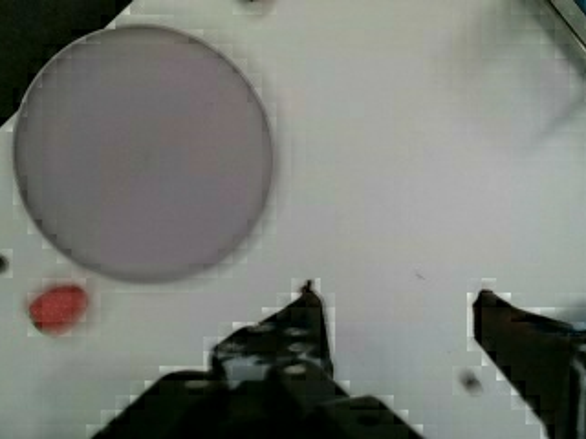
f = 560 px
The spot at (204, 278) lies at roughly 535 mm from the camera.
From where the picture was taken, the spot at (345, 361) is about 537 mm away.
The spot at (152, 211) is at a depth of 523 mm.
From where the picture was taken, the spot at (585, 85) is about 544 mm away.
